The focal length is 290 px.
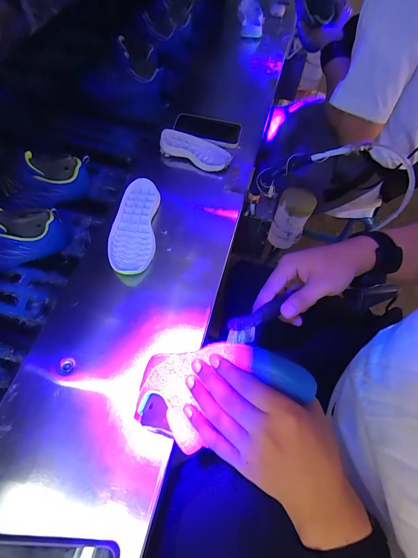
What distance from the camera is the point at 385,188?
752 millimetres

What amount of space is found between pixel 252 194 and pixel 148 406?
427 mm

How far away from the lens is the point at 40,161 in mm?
542

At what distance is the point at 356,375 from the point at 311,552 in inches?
7.83

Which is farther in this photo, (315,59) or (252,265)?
(315,59)

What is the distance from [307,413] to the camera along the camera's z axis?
9.96 inches

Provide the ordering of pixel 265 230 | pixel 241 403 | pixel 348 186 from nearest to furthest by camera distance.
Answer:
pixel 241 403 < pixel 265 230 < pixel 348 186

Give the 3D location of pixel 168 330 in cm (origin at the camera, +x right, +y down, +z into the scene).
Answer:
(-7.9, 9.9, 55.6)

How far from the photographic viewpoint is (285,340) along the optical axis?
527 millimetres

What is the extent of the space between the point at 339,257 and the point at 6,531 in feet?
1.667

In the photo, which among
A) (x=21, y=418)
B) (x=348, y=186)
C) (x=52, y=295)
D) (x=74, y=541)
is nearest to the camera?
(x=74, y=541)

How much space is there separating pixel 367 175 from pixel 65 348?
2.515 feet

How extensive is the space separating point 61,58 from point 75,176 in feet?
2.131

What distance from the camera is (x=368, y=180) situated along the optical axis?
2.335ft

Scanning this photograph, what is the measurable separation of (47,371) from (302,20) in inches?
34.02

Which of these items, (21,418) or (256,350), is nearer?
(256,350)

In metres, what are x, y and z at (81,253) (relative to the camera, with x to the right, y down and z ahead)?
(-0.251, -0.049, 0.562)

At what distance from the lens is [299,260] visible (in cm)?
34.7

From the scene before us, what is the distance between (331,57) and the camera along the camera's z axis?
61.6 centimetres

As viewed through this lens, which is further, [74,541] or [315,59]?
[315,59]

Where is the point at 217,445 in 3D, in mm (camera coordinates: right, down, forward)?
(8, 153, 264)

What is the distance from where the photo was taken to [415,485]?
0.774 ft

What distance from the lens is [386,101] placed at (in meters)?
0.530
